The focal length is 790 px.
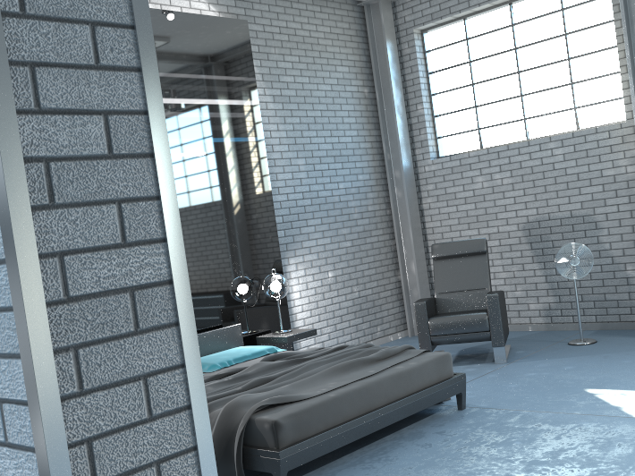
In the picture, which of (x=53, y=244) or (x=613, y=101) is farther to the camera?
(x=613, y=101)

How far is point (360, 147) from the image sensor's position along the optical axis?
29.9ft

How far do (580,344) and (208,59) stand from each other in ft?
14.2

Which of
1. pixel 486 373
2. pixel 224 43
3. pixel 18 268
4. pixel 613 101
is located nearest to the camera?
pixel 18 268

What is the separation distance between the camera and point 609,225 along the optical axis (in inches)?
314

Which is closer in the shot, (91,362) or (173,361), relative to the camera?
(91,362)

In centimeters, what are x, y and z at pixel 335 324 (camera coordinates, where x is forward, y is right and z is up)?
(850, 19, -93)

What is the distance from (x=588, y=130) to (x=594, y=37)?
93cm

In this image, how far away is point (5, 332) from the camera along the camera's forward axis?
1.18 meters

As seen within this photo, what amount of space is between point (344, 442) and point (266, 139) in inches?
159

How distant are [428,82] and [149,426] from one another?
8.47 m

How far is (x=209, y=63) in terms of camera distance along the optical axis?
7.30 metres

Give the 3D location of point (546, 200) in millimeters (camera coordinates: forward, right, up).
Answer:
(8378, 2355, 380)

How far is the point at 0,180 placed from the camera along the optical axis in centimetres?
113

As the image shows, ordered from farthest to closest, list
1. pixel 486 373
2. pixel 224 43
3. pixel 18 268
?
pixel 224 43
pixel 486 373
pixel 18 268

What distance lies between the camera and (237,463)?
4398 millimetres

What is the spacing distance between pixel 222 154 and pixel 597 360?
12.2ft

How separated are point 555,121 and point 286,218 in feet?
9.78

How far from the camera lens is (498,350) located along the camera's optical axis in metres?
7.09

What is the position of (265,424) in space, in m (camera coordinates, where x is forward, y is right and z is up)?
(4.34, -0.29, -1.03)

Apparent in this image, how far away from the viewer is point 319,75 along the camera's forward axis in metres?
8.69

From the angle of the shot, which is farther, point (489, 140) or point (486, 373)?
point (489, 140)

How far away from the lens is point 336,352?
5.85 m
